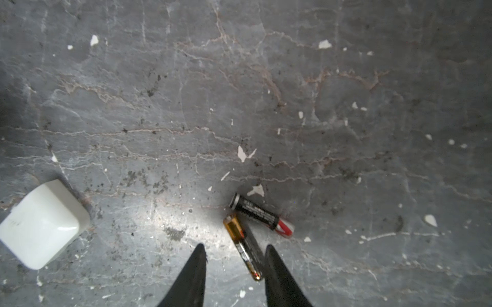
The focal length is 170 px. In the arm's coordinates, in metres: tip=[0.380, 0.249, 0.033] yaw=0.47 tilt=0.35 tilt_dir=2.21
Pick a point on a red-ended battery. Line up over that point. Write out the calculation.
Red-ended battery: at (262, 215)
Where the gripper would land: (235, 234)
Error right in the picture ≈ 0.017 m
Error up in the picture ≈ 0.013 m
Picture right, in the arm's axes = (cos(yaw), sin(yaw)) = (cos(0.47), sin(0.47)) = (0.892, 0.453)
Picture up, in the arm's axes = (-sin(yaw), cos(yaw)) = (-0.453, 0.892)
Move = error right · picture right + error up · picture up = 0.017 · (0.892, 0.453) + 0.013 · (-0.453, 0.892) = (0.009, 0.019) m
New position = tip + move = (0.380, 0.249) + (0.009, 0.019) = (0.389, 0.268) m
Distance to move = √(0.009² + 0.019²) = 0.021 m
Lined up before the move (within 0.02 m)? 0.021 ≥ 0.02, so no
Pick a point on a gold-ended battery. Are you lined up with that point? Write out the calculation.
Gold-ended battery: at (243, 248)
Where the gripper would land: (235, 234)
Error right in the picture ≈ 0.005 m
Error up in the picture ≈ -0.009 m
Picture right, in the arm's axes = (cos(yaw), sin(yaw)) = (cos(0.47), sin(0.47)) = (0.892, 0.453)
Picture up, in the arm's axes = (-sin(yaw), cos(yaw)) = (-0.453, 0.892)
Move = error right · picture right + error up · picture up = 0.005 · (0.892, 0.453) + (-0.009) · (-0.453, 0.892) = (0.009, -0.006) m
New position = tip + move = (0.380, 0.249) + (0.009, -0.006) = (0.389, 0.243) m
Distance to move = √(0.009² + (-0.006)²) = 0.011 m
Lined up (within 0.02 m)? 0.011 < 0.02, so yes
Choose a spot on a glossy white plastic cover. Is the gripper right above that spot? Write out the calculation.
Glossy white plastic cover: at (42, 223)
Where the gripper would land: (235, 234)
Error right in the picture ≈ -0.122 m
Error up in the picture ≈ 0.008 m
Picture right, in the arm's axes = (cos(yaw), sin(yaw)) = (cos(0.47), sin(0.47)) = (0.892, 0.453)
Picture up, in the arm's axes = (-sin(yaw), cos(yaw)) = (-0.453, 0.892)
Move = error right · picture right + error up · picture up = -0.122 · (0.892, 0.453) + 0.008 · (-0.453, 0.892) = (-0.112, -0.048) m
New position = tip + move = (0.380, 0.249) + (-0.112, -0.048) = (0.268, 0.201) m
Distance to move = √((-0.112)² + (-0.048)²) = 0.122 m
Lined up (within 0.02 m)? 0.122 ≥ 0.02, so no
